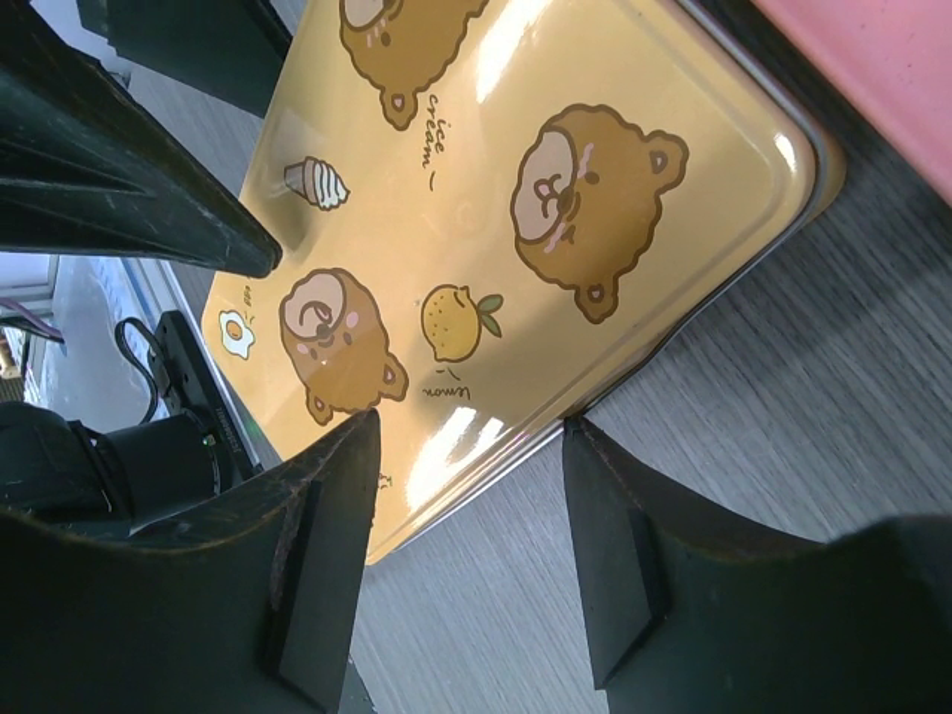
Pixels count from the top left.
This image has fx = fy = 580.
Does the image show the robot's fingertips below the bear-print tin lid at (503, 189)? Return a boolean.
true

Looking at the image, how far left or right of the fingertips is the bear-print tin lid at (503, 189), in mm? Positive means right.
8

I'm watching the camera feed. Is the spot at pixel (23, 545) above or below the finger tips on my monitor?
below

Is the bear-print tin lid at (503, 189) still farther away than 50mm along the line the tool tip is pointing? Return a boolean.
false

